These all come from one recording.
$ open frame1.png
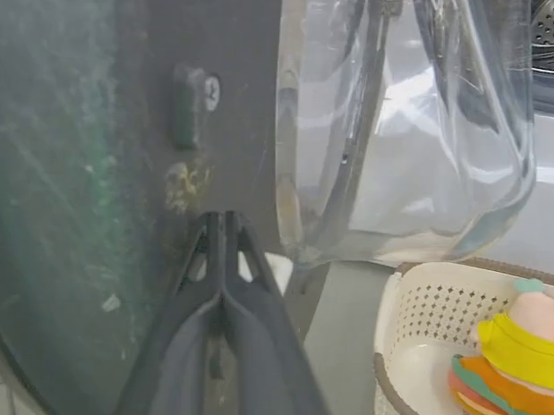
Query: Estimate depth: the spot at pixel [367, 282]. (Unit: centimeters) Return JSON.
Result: {"answer_cm": 72.9}
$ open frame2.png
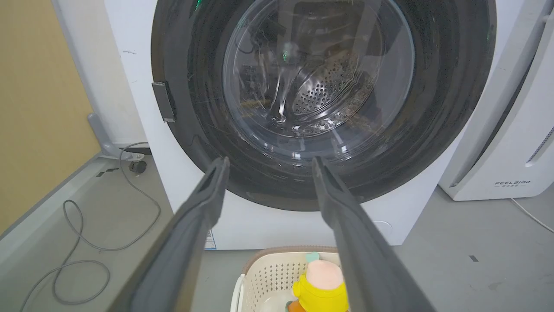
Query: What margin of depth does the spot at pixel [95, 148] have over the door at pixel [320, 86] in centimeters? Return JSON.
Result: {"answer_cm": 51.2}
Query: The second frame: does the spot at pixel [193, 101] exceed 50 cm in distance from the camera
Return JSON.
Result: {"answer": false}
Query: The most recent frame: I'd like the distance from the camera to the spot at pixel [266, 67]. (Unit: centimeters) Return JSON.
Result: {"answer_cm": 35.8}
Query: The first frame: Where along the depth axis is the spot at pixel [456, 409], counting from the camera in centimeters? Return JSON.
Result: {"answer_cm": 56.6}
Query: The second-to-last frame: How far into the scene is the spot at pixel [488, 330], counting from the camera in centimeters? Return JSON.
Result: {"answer_cm": 54.1}
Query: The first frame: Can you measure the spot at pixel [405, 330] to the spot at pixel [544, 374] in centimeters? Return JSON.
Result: {"answer_cm": 16.7}
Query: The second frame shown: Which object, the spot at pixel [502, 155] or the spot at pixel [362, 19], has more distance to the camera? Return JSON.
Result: {"answer": "spot at pixel [502, 155]"}
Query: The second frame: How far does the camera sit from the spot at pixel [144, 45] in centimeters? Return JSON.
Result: {"answer_cm": 30.5}
